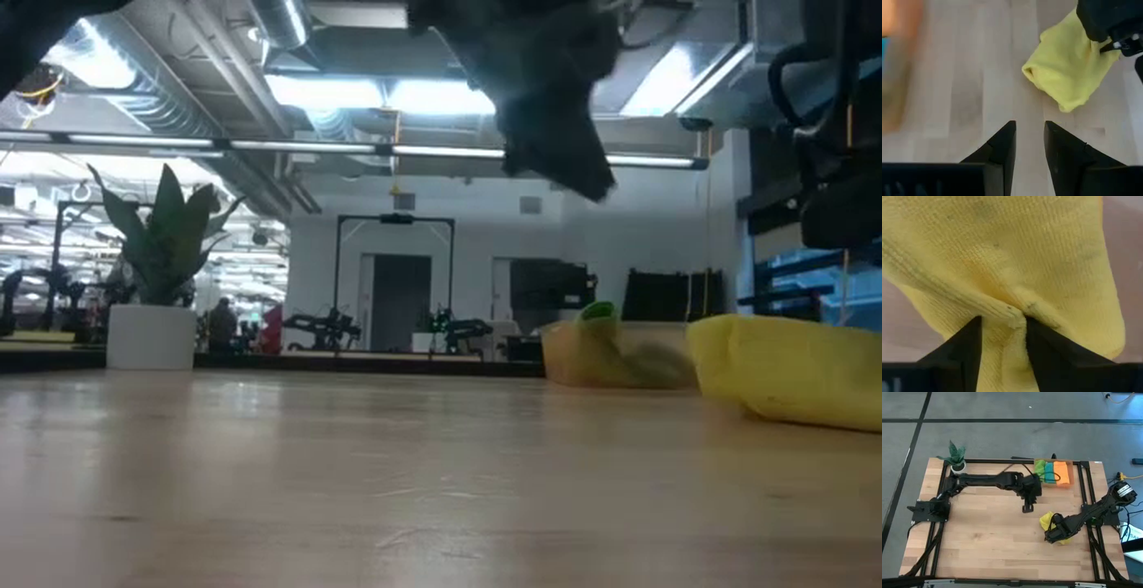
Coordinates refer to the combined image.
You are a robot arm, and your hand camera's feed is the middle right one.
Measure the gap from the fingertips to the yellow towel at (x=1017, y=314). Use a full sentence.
Measured at the fingertips, my distance to the yellow towel at (x=1017, y=314) is 1.5 centimetres.

